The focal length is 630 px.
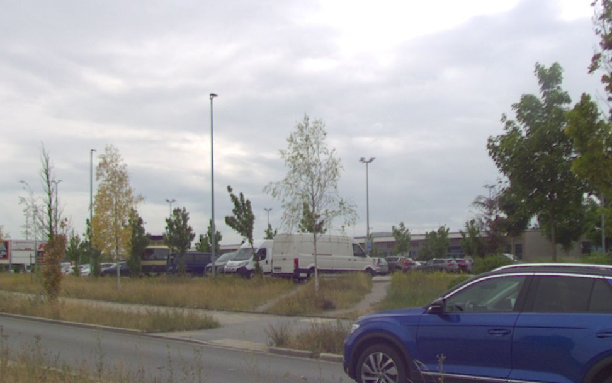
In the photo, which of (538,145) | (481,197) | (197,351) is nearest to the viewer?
(197,351)

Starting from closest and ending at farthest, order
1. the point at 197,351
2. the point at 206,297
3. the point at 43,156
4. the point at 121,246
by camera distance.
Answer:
the point at 197,351
the point at 43,156
the point at 206,297
the point at 121,246

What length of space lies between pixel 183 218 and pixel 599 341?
3427 cm

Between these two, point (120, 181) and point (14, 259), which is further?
point (14, 259)

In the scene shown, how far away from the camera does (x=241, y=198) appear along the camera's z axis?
3114 centimetres

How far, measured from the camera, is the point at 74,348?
11840 mm

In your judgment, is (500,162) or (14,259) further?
(14,259)

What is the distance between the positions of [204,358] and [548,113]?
37.0 feet

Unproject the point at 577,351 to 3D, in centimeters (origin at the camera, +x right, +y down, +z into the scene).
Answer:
(238, 137, 549)

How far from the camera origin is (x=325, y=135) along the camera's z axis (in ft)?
74.6

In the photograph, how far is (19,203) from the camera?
4119cm

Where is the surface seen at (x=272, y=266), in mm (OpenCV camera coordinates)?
(-1769, 3776, 32463)

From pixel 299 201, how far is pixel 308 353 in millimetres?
12554

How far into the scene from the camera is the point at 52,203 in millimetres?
20907

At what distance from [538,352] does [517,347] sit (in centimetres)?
21

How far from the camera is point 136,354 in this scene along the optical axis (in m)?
11.0

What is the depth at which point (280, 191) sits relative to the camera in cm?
2253

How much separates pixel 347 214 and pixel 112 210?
14.1m

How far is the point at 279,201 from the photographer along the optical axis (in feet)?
73.6

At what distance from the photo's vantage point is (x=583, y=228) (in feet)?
132

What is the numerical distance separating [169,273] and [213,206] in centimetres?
848

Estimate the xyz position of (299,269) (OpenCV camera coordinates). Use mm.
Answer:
(-369, 3828, 31391)

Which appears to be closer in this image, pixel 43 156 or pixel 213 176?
pixel 43 156
